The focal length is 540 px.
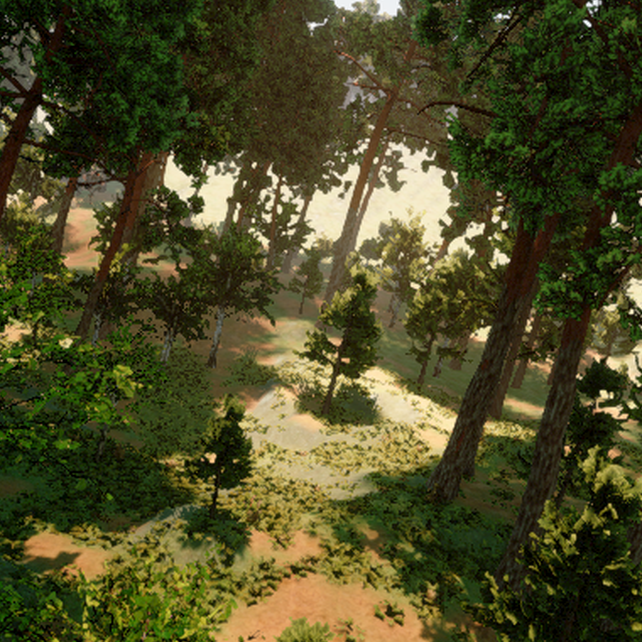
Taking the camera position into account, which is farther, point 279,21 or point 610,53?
point 279,21

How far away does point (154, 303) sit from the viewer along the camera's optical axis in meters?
30.6

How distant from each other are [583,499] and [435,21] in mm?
20700

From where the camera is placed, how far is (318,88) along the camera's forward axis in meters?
49.0

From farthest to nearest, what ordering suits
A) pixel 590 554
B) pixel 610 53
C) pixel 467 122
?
pixel 467 122 → pixel 610 53 → pixel 590 554

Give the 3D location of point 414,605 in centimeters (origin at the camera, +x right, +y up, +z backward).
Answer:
(252, -752, -1478)

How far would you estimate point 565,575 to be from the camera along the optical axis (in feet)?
33.6

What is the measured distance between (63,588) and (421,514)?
1071 cm

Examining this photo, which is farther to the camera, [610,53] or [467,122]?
[467,122]

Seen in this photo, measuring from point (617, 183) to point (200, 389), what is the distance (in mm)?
26921

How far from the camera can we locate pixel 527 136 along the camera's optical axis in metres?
13.6

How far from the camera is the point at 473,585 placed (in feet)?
52.6

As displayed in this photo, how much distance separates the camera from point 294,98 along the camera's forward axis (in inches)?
1885

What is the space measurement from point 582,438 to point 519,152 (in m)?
10.4

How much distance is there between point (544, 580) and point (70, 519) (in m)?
13.1

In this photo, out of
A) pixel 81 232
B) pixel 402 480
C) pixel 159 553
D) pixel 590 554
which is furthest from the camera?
pixel 81 232

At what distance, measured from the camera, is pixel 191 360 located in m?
36.8

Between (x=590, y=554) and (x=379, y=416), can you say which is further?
(x=379, y=416)

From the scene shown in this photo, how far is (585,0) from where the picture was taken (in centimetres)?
1571

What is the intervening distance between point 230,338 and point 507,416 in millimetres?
21048

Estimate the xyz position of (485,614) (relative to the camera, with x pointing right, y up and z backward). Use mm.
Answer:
(3627, -6382, -12139)

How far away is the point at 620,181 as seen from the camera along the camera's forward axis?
452 inches

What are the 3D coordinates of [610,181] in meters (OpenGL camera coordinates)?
(6.29, 3.04, -11.38)
